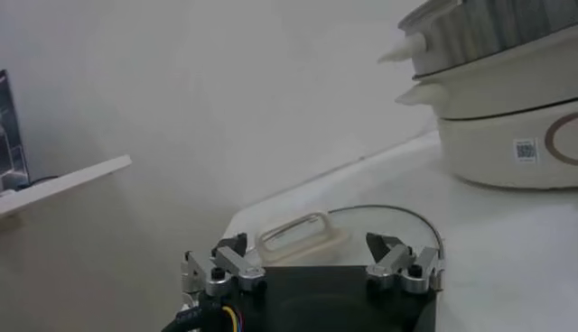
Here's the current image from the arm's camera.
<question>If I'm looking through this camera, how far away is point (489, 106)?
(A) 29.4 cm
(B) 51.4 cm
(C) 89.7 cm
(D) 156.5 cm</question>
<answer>A</answer>
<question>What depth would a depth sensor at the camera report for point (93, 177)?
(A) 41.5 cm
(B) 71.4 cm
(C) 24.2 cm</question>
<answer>A</answer>
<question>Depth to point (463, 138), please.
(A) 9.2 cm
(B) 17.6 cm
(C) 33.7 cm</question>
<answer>C</answer>
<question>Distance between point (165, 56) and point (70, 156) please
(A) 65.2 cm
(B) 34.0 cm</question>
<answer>B</answer>
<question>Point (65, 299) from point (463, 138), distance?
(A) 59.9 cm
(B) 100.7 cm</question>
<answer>B</answer>
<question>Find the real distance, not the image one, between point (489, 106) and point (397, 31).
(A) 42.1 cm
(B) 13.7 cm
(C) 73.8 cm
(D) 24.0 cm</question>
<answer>A</answer>
